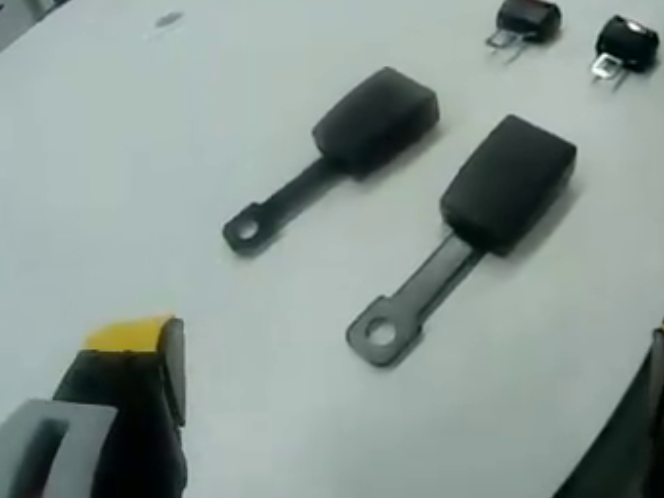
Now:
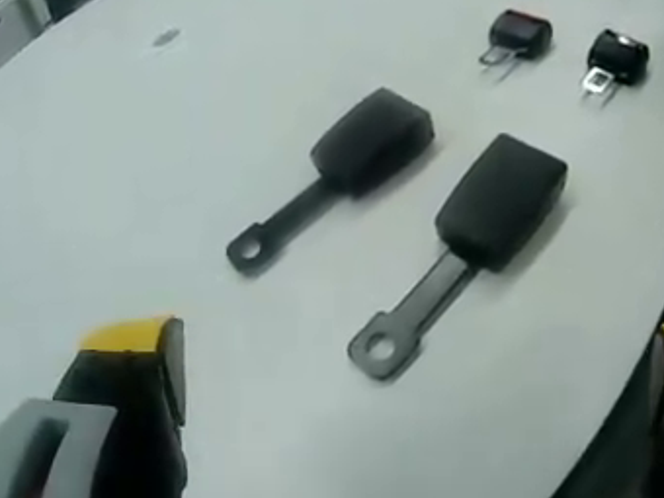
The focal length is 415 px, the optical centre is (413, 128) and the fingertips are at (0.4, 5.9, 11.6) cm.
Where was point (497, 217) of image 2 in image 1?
[503, 200]
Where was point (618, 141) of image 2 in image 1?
[627, 127]
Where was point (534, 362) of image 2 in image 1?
[540, 351]
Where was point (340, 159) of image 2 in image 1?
[343, 139]
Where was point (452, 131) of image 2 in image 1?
[458, 112]
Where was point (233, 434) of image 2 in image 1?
[228, 422]
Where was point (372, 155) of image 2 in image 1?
[375, 135]
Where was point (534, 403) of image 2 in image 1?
[539, 394]
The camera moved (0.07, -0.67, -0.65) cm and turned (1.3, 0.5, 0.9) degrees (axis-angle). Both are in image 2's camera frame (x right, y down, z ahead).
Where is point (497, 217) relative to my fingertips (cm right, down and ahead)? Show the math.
In image 1: (503, 200)
Lens distortion: small
With the camera's turn undone = (503, 200) rotated by (-1.3, -0.5, -0.9) degrees = (501, 208)
Disparity in y = 208 - 217 = -9 px, too small to triangulate
Depth by eye: about 21.3 cm
Right of the camera: about 4.4 cm
Down from the camera: about 4.7 cm
Offset = (right, down, depth) - fingertips = (4.4, 4.7, 21.3) - (0.4, 5.9, 11.6) = (4.0, -1.2, 9.7) cm
Between the fingers? no
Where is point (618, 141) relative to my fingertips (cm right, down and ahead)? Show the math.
In image 1: (627, 127)
Lens distortion: too large to triangulate
Depth by eye: about 27.6 cm
Right of the camera: about 14.9 cm
Down from the camera: about 0.9 cm
Offset = (right, down, depth) - fingertips = (14.9, 0.9, 27.6) - (0.4, 5.9, 11.6) = (14.5, -5.0, 16.0) cm
Between the fingers? no
